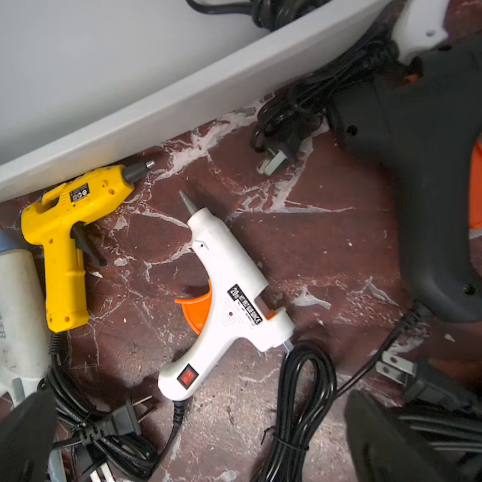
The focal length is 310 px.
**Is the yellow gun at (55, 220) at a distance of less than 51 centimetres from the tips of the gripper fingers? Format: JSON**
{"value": true}

